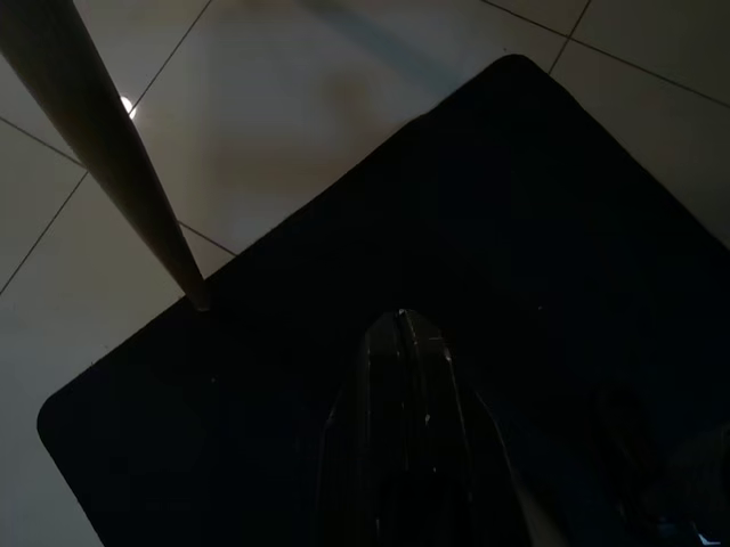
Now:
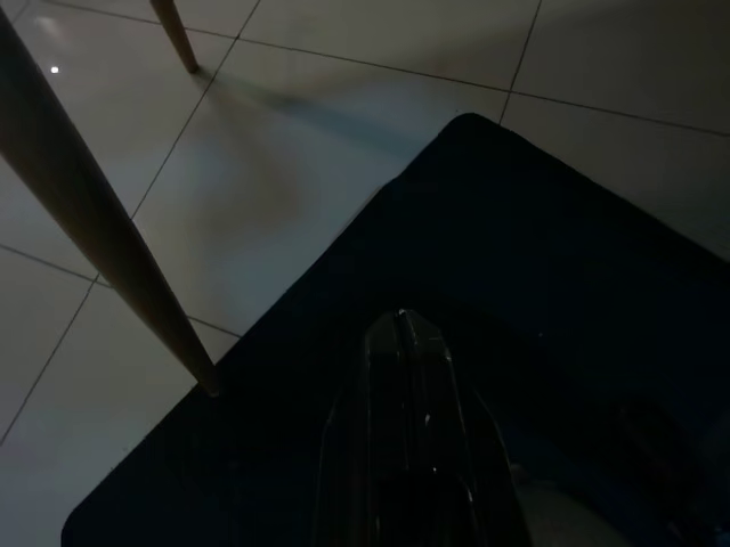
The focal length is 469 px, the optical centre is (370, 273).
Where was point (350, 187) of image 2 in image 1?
[374, 115]
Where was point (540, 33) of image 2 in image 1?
out of view
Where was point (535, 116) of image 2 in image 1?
[589, 72]
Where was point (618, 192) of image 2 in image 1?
[656, 173]
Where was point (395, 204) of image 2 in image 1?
[418, 143]
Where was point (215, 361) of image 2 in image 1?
[205, 276]
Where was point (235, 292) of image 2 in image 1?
[236, 207]
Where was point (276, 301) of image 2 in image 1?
[277, 225]
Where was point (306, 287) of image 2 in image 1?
[310, 216]
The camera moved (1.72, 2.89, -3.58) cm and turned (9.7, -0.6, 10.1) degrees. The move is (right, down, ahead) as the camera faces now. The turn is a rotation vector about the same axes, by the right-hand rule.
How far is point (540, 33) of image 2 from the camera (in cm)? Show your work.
Match in image 1: out of view, so can't triangulate
Estimated depth ≈ 92.8 cm
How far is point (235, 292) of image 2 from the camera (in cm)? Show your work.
Match in image 1: (236, 207)
Lens distortion: small
With the camera's turn undone = (236, 207) rotated by (-9.7, 0.6, -10.1) degrees = (240, 310)
Parallax in y = 310 - 292 = 18 px
Pixels from centre = 310 - 273 = 37 px
Depth = (focal length · move down - pixels from centre · move ahead) / parallax = (469 · 2.89 - 37 · (-3.58)) / 18 = (1355.41 - (-132.46)) / 18 = 1487.87 / 18 = 82.7 cm
